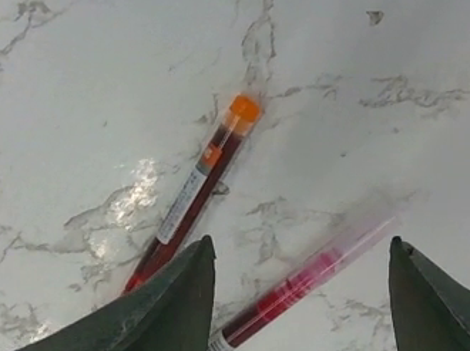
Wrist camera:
- gap fingertips the orange-tipped red pen at 197,193 (inches): 2.2
